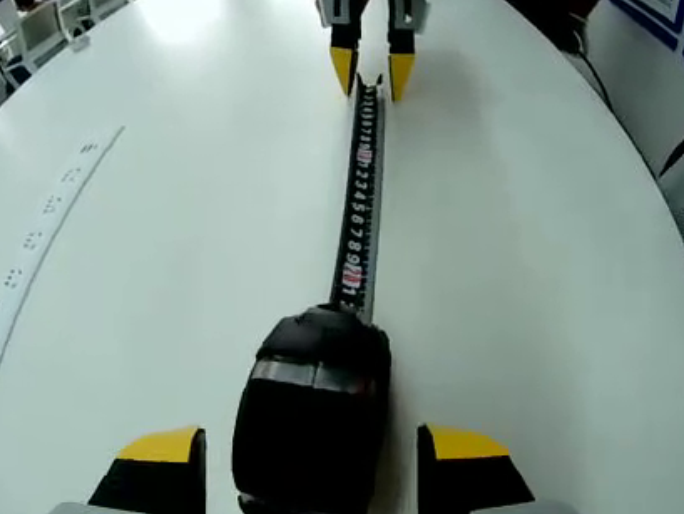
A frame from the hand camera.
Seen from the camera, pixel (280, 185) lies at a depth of 0.255 m.
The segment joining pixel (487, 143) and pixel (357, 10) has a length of 0.159 m.
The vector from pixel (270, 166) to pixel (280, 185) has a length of 0.024 m.
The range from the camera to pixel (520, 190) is 0.244 m.
